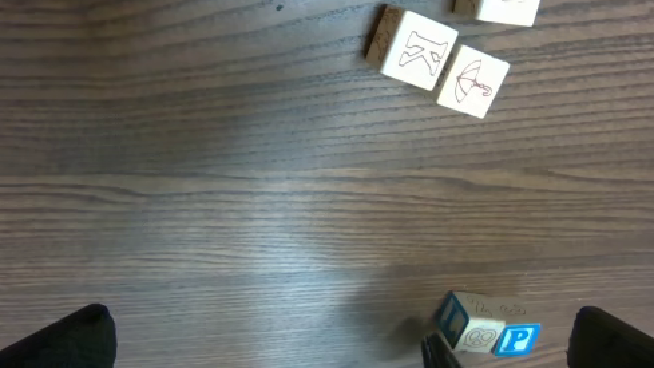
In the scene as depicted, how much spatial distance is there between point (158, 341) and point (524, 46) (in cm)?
29.1

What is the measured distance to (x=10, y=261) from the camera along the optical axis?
244mm

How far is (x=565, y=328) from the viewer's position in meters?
0.361

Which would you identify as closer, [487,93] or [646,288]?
[487,93]

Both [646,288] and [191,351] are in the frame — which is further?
[646,288]

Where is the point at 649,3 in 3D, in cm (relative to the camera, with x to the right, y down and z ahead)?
(18.5, -10.4, 24.1)

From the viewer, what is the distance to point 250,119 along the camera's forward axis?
231mm

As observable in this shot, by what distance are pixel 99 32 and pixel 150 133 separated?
5.2 cm

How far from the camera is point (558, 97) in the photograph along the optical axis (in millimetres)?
258

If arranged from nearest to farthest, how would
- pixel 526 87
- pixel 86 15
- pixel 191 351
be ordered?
1. pixel 86 15
2. pixel 526 87
3. pixel 191 351

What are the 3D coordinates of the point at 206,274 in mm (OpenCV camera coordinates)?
(-74, 56, 271)

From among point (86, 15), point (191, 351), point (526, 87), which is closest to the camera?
point (86, 15)

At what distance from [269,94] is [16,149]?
0.128 m

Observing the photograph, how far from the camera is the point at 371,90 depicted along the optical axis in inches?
9.27

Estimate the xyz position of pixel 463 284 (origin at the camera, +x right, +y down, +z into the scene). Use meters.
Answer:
(0.100, 0.073, 0.315)

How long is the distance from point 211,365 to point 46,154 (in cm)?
17.7

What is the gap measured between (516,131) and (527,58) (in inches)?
1.77

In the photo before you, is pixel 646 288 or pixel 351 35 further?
pixel 646 288

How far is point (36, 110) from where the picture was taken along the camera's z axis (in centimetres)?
21.1

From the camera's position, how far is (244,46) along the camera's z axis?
0.701 ft

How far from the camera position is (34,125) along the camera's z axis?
21.3 centimetres

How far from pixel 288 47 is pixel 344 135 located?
2.27 inches

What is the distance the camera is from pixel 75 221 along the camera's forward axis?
240mm
